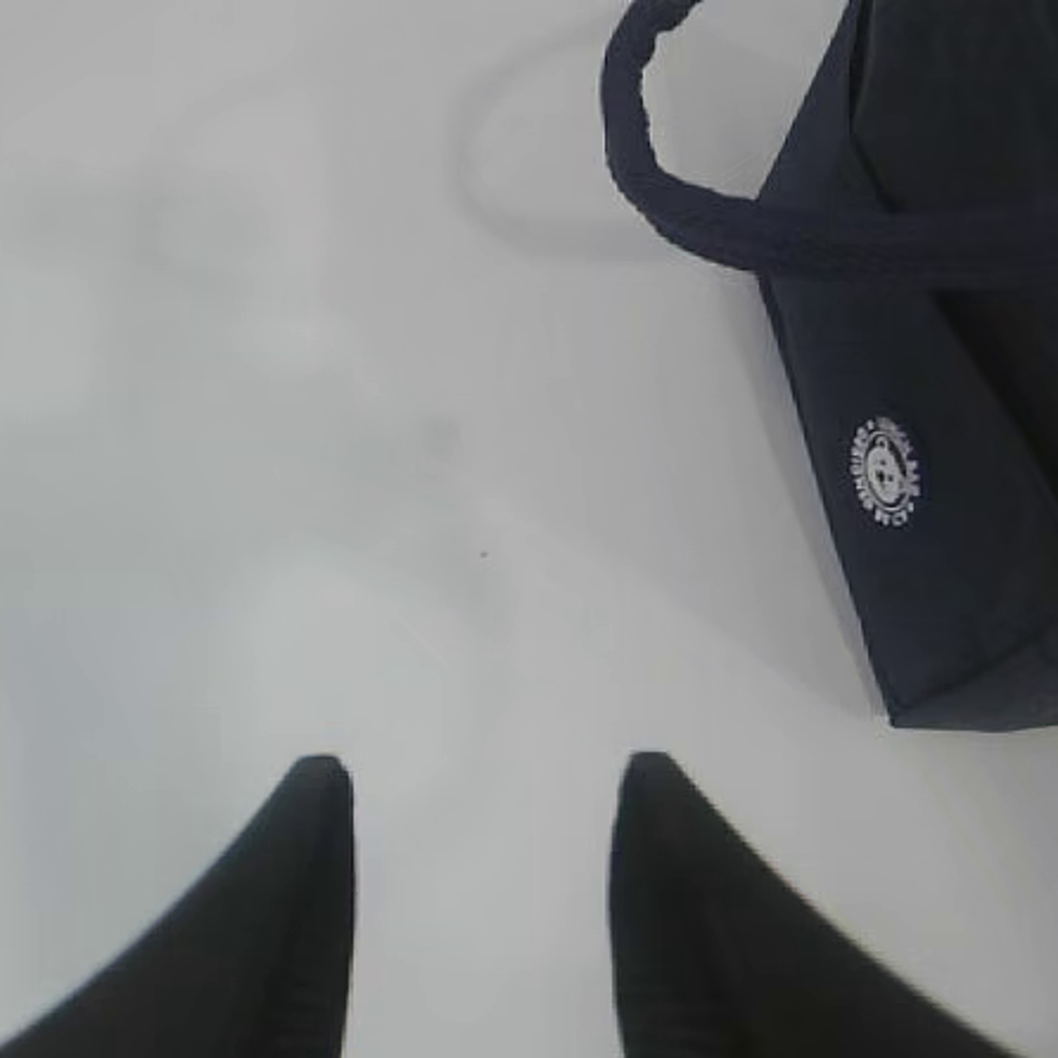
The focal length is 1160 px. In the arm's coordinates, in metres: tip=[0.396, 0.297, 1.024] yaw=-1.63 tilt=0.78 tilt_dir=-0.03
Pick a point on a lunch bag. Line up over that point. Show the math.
Lunch bag: at (976, 238)
Where the gripper would land: (491, 976)
Offset right in the picture ~ 0.103 m
Offset up in the picture ~ 0.137 m
Picture right, in the arm's axes = (cos(yaw), sin(yaw)) = (cos(-1.63), sin(-1.63)) = (-0.059, -0.998)
Picture up, in the arm's axes = (-sin(yaw), cos(yaw)) = (0.998, -0.059)
Move = offset right * picture right + offset up * picture up = 0.103 * (-0.059, -0.998) + 0.137 * (0.998, -0.059) = (0.131, -0.111) m
Goal = tip + move = (0.396, 0.297) + (0.131, -0.111) = (0.527, 0.186) m
Distance to move = sqrt(0.131**2 + (-0.111)**2) = 0.172 m
Lined up before moving (within 0.02 m)? 0.172 >= 0.02, so no
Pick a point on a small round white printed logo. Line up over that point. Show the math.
Small round white printed logo: at (881, 461)
Where the gripper would land: (491, 976)
Offset right in the picture ~ 0.121 m
Offset up in the picture ~ 0.146 m
Picture right, in the arm's axes = (cos(yaw), sin(yaw)) = (cos(-1.63), sin(-1.63)) = (-0.059, -0.998)
Picture up, in the arm's axes = (-sin(yaw), cos(yaw)) = (0.998, -0.059)
Move = offset right * picture right + offset up * picture up = 0.121 * (-0.059, -0.998) + 0.146 * (0.998, -0.059) = (0.139, -0.129) m
Goal = tip + move = (0.396, 0.297) + (0.139, -0.129) = (0.535, 0.168) m
Distance to move = sqrt(0.139**2 + (-0.129)**2) = 0.190 m
Lined up before moving (within 0.02 m)? 0.190 >= 0.02, so no
